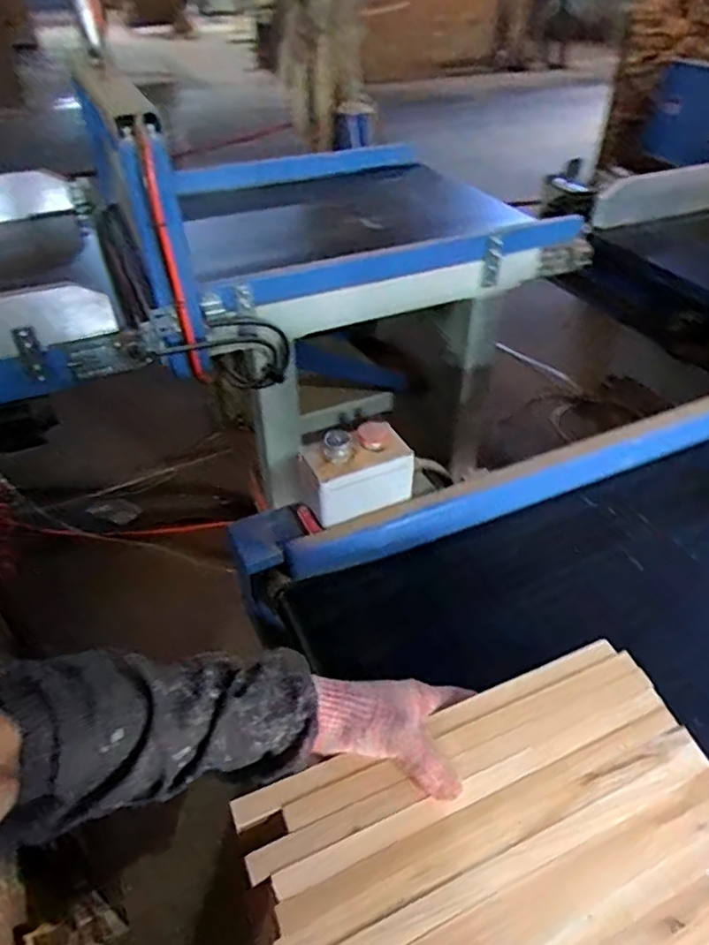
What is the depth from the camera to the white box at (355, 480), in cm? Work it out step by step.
Edge pixels: (301, 490), (413, 451)
Physical span across the line of sight ≈ 14.9 cm
Span in the image = √((413 - 301)² + (490 - 451)²) = 119 px
Focal length ≈ 600 px
Distance from the camera = focal length · physical span / span in the image = 600 · 14.9 / 119 = 75.1 cm
